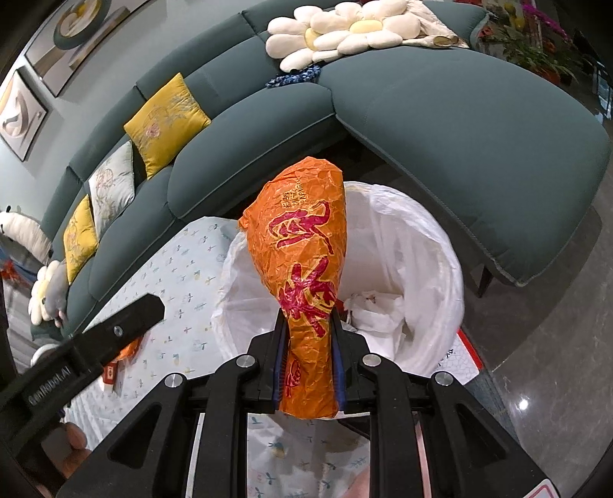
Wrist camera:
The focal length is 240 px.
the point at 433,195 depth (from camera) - 41.1 cm
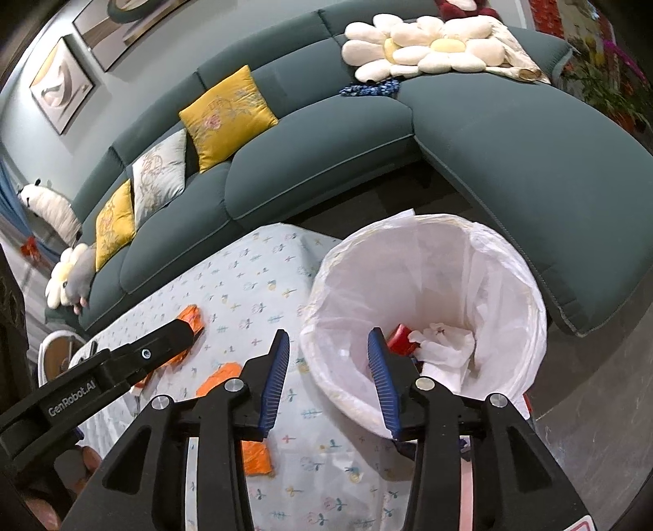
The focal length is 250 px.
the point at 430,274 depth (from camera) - 37.0 cm
